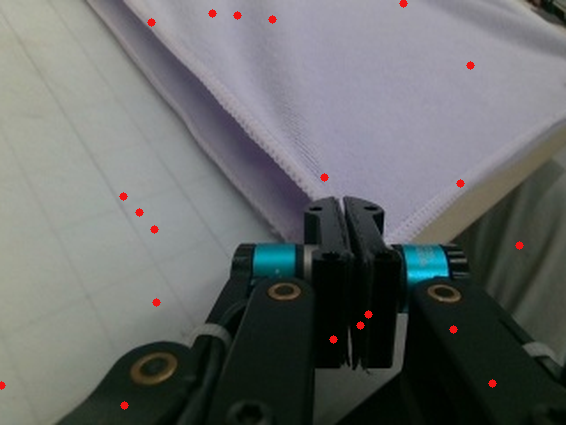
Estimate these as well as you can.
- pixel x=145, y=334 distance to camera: 11 centimeters
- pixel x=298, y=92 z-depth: 18 centimeters
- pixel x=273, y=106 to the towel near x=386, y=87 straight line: 7 centimeters
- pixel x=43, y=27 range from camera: 17 centimeters
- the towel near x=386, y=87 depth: 20 centimeters
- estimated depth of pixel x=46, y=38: 17 centimeters
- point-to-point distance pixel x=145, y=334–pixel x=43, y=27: 14 centimeters
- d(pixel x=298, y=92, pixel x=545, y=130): 15 centimeters
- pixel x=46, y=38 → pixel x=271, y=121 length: 10 centimeters
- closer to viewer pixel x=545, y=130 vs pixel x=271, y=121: pixel x=271, y=121
